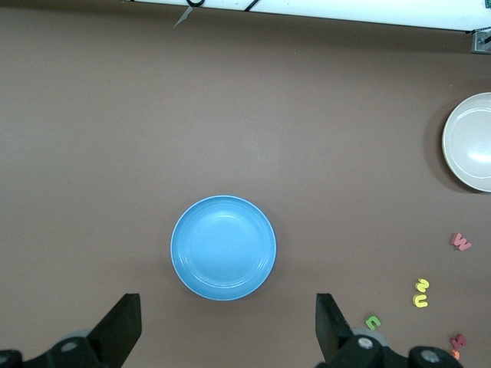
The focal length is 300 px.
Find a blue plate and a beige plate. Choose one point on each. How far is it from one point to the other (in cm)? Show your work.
Blue plate: at (222, 248), depth ≈ 57.4 cm
Beige plate: at (472, 142), depth ≈ 59.0 cm
Difference across the image ≈ 54.0 cm
Depth difference = 59.0 - 57.4 = 1.6 cm
Distance = sqrt(difference across the image^2 + depth difference^2) = sqrt(54.0^2 + 1.6^2) = 54.0 cm
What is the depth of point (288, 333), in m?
0.579
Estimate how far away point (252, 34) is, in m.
0.591
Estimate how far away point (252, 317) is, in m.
0.578
